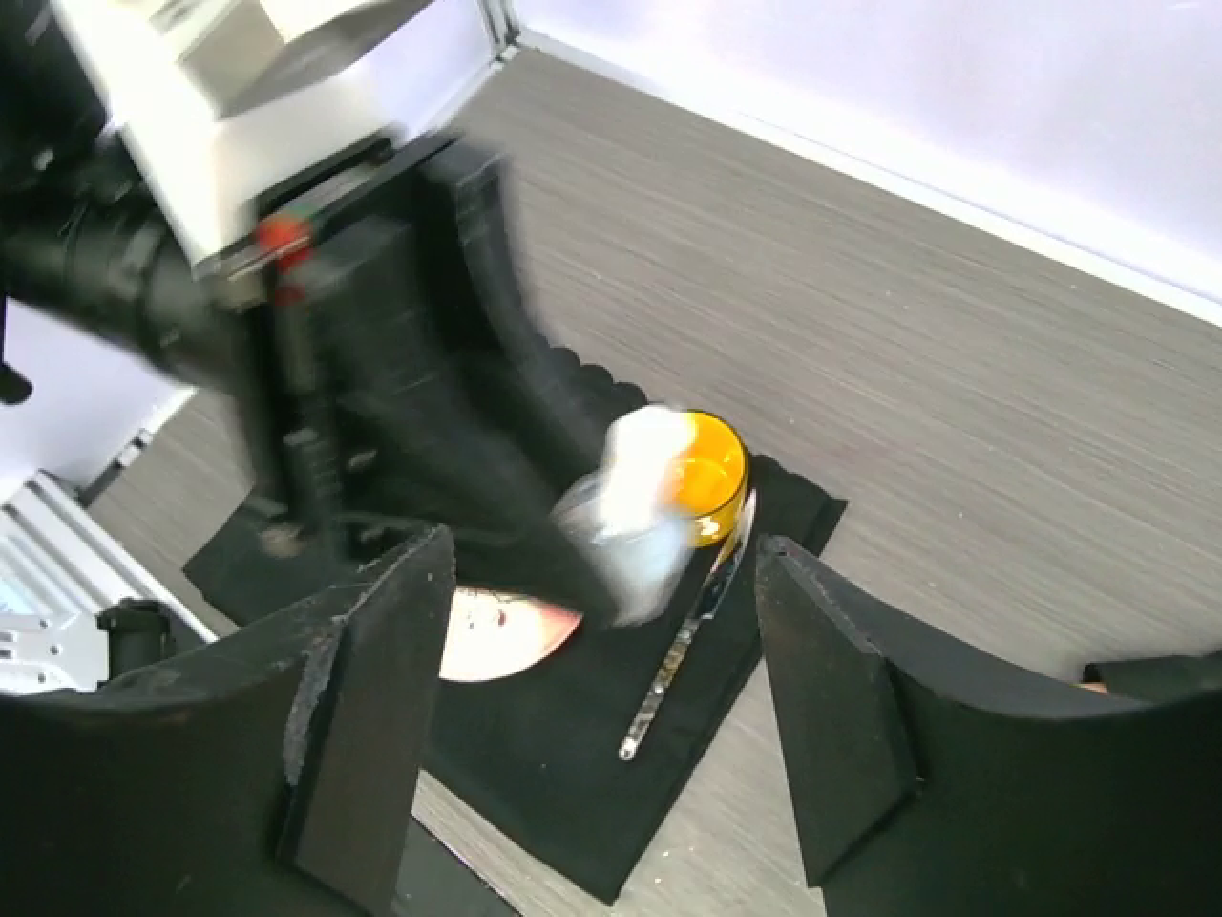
The physical width of the white cap comes out to 1.7 centimeters.
Of the small bottle and the yellow cup, the one in front from the camera's view is the small bottle.
The camera sees the white cap at a depth of 17.3 centimeters.
